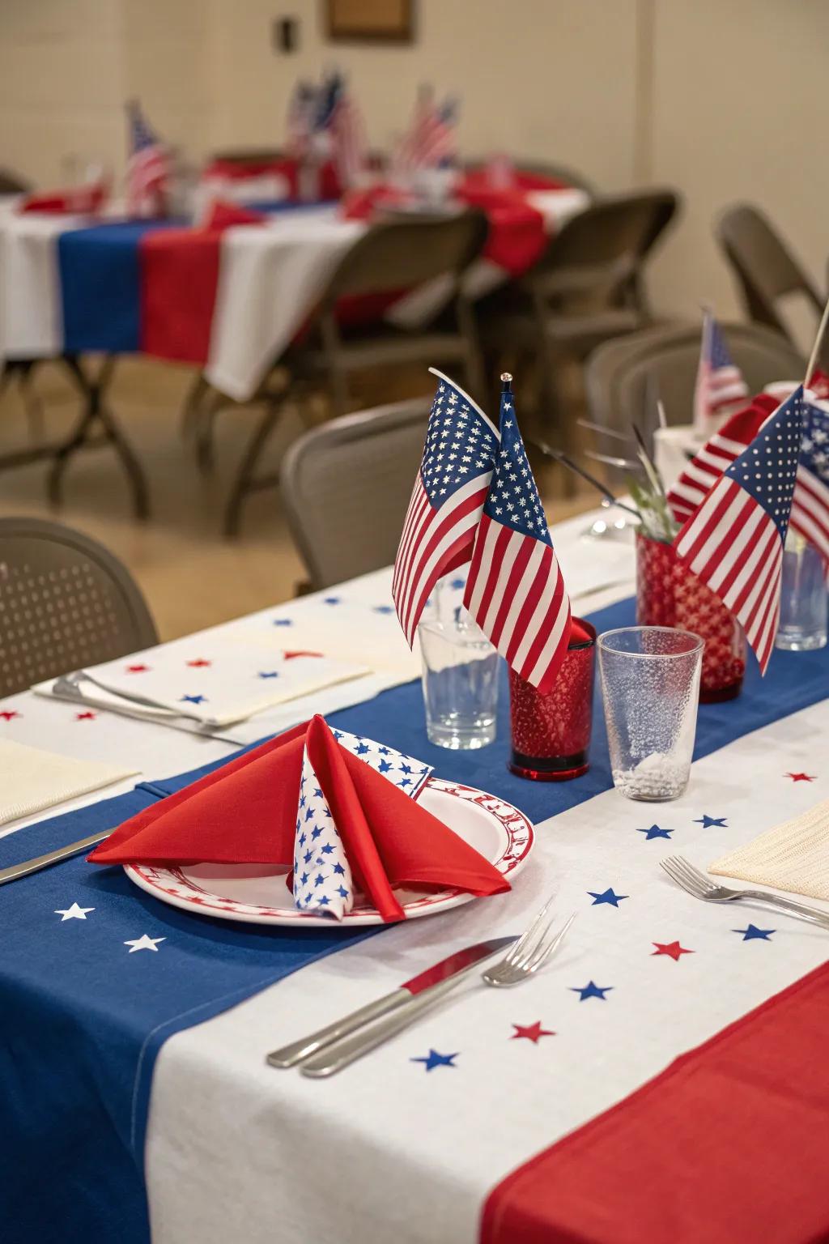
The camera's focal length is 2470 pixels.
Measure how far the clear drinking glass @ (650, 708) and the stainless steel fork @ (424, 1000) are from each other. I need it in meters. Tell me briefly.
Roughly 0.36 meters.
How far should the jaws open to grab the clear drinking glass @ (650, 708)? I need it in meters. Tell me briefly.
0.06 meters, roughly.
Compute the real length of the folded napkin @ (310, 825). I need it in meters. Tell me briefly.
It's about 0.24 meters long.
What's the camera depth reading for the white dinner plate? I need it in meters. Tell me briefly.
Estimated at 1.53 meters.
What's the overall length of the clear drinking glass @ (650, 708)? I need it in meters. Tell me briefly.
Maybe 0.12 meters.
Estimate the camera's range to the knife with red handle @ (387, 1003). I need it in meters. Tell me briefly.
About 1.38 meters from the camera.
